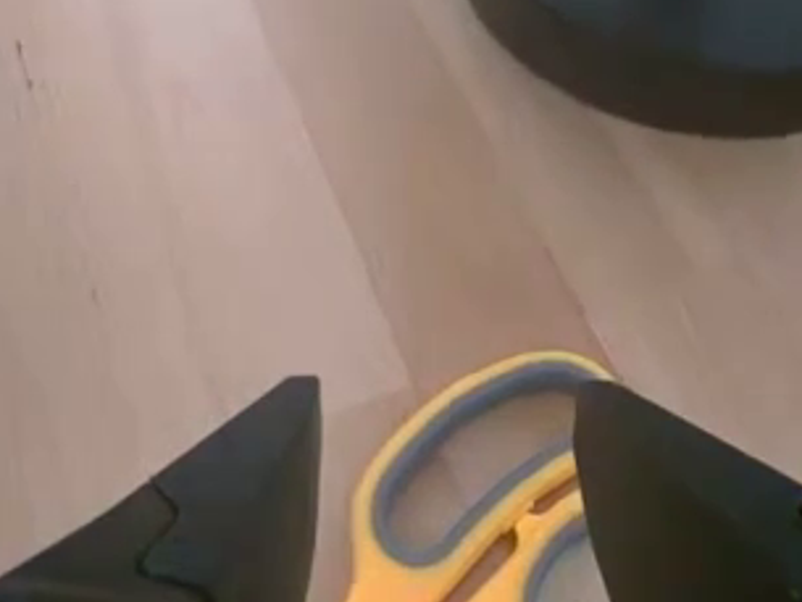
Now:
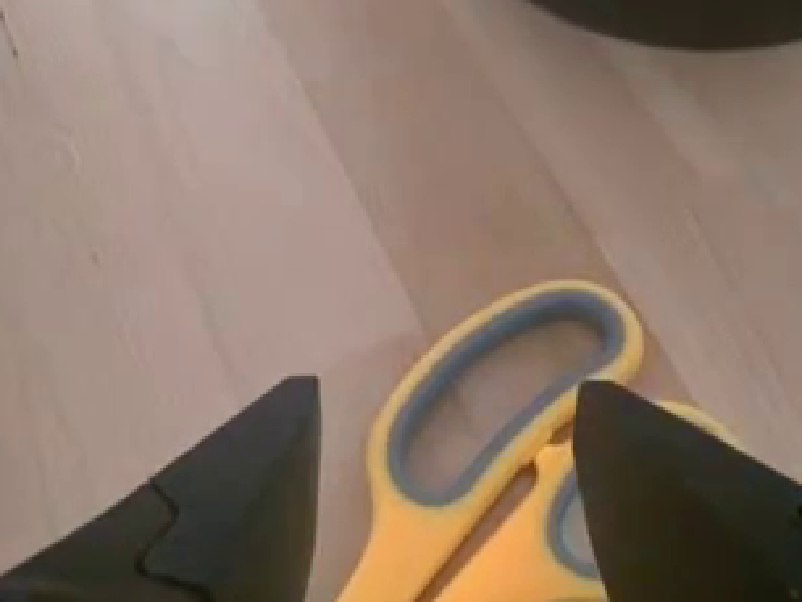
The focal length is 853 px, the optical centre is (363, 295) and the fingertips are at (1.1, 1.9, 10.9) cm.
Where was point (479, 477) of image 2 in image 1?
[460, 541]
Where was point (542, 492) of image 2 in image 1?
[522, 559]
